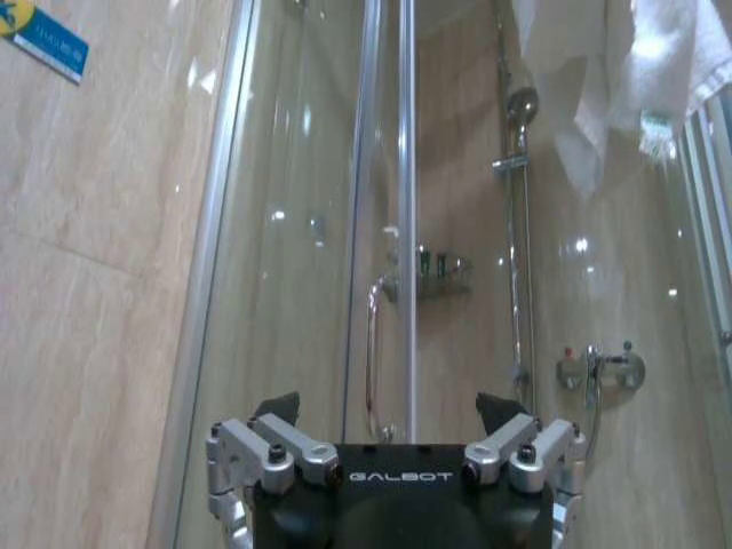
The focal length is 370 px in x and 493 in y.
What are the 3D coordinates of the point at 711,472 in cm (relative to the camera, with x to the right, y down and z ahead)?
(76.5, 32.4, 82.6)

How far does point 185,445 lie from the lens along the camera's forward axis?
63.2 centimetres

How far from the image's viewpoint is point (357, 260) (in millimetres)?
495

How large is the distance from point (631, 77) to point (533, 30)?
0.378 feet

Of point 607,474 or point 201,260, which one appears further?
point 607,474

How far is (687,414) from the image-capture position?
87.1 centimetres

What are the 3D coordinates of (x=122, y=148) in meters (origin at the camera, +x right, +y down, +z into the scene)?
(-0.436, -0.175, 0.653)

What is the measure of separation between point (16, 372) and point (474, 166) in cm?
128.0

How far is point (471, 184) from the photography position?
1351 millimetres

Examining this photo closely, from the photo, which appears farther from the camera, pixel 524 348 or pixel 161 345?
pixel 524 348

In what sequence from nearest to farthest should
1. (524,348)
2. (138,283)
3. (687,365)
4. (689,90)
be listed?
(689,90) < (138,283) < (687,365) < (524,348)

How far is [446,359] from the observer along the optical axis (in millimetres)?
1278

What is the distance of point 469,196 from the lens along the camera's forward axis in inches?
53.09

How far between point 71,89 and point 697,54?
86.7cm

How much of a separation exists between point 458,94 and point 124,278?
126.6cm

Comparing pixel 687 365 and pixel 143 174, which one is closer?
pixel 143 174

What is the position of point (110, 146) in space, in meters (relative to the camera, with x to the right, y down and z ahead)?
(-0.447, -0.172, 0.637)

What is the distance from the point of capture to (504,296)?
119.7cm

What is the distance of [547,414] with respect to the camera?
1.045 metres

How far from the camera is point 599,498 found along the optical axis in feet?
3.074

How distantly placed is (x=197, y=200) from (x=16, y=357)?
13.57 inches

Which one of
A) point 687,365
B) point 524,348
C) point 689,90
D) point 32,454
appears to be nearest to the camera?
point 689,90

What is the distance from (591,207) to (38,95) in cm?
127.3
